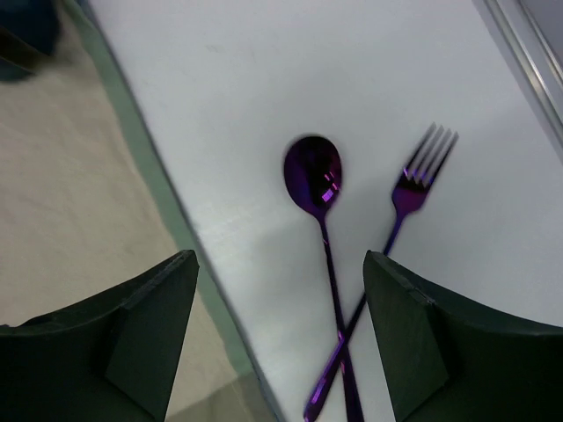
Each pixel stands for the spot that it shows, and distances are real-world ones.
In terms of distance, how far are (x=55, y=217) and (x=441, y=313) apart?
0.849 ft

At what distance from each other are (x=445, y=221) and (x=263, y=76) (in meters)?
0.162

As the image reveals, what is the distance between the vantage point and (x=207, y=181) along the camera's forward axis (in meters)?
0.244

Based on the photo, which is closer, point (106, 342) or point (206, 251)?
point (106, 342)

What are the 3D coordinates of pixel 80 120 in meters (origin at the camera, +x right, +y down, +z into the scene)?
(-0.143, -0.064, 0.248)

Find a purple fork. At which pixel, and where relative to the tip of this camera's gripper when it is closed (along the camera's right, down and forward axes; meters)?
(422, 163), offset (0.100, -0.052, 0.089)

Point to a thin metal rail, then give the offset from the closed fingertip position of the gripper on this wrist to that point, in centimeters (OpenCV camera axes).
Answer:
(525,54), offset (17.7, -13.2, 9.6)

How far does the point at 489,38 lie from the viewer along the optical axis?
242 millimetres

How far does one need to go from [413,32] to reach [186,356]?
0.278 metres

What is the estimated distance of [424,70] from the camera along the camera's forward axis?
24.2 cm

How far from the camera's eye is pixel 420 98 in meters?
0.241

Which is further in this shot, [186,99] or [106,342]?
[186,99]

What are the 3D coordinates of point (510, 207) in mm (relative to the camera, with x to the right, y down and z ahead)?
(160, -2, 236)

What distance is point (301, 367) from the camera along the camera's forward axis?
0.777 feet

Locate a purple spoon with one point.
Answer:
[314,171]

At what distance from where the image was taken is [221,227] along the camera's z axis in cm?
24.2

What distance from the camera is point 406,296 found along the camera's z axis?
96 mm

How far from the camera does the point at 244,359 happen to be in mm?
237

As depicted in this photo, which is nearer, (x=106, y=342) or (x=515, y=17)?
(x=106, y=342)

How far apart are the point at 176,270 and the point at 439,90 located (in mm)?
217
